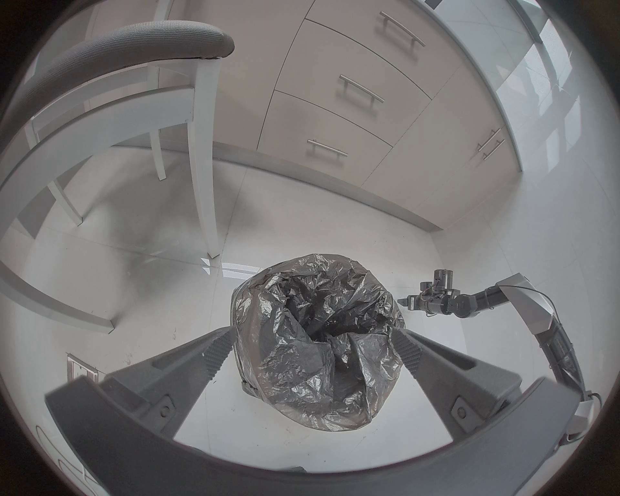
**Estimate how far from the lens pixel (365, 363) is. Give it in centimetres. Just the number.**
18.8

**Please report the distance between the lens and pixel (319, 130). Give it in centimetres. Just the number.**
48.4

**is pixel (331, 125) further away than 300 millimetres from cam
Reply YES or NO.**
YES.

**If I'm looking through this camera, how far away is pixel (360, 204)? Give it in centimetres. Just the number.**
84.8

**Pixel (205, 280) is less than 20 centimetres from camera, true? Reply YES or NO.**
NO.

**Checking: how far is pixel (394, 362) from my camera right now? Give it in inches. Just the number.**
7.9

